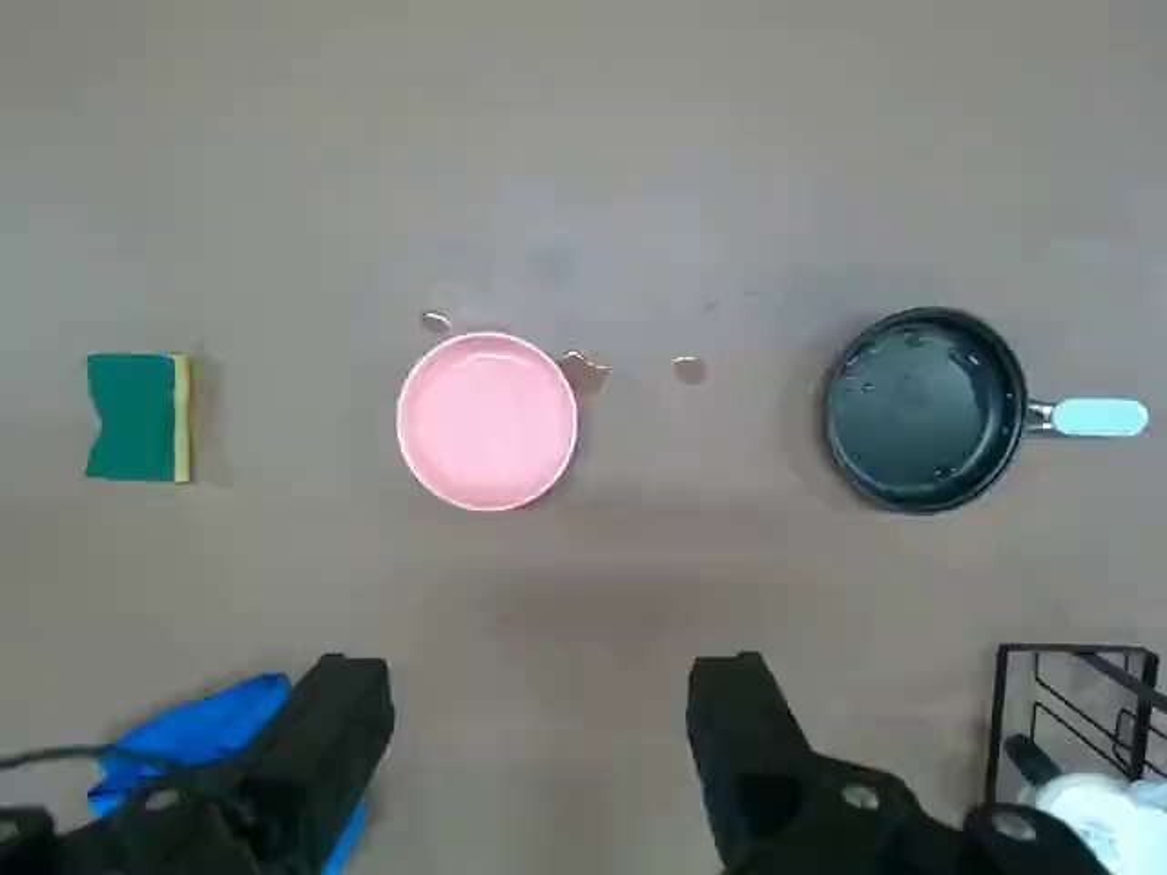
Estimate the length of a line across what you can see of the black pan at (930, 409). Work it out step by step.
Real span ≈ 14.2 cm
Opposite edges: (938, 308), (1004, 470)
Apparent span = √((1004 - 938)² + (470 - 308)²) = 175 px
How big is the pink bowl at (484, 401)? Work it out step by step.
Real span ≈ 13.7 cm
Opposite edges: (486, 332), (486, 511)
Apparent span = 511 - 332 = 179 px
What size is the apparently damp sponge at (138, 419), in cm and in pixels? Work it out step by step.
Real span ≈ 10.0 cm
Opposite edges: (138, 479), (140, 353)
Apparent span = √((140 - 138)² + (479 - 353)²) = 126 px
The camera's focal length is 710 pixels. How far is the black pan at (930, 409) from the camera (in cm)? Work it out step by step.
Distance from the camera = focal length × real span / apparent span = 710 × 14.2 / 175 = 57.6 cm
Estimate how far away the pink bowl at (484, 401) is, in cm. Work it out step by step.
Distance from the camera = focal length × real span / apparent span = 710 × 13.7 / 179 = 54.3 cm
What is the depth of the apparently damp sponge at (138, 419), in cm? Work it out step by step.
Distance from the camera = focal length × real span / apparent span = 710 × 10.0 / 126 = 56.3 cm
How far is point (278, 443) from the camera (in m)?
0.583
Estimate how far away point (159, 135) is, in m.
0.553
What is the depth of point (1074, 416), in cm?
54.2
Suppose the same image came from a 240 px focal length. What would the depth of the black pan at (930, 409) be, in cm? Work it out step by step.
Distance from the camera = focal length × real span / apparent span = 240 × 14.2 / 175 = 19.5 cm
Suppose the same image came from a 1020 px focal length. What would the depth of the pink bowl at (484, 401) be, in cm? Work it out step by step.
Distance from the camera = focal length × real span / apparent span = 1020 × 13.7 / 179 = 78.1 cm
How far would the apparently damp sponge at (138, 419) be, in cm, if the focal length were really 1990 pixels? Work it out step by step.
Distance from the camera = focal length × real span / apparent span = 1990 × 10.0 / 126 = 157.9 cm
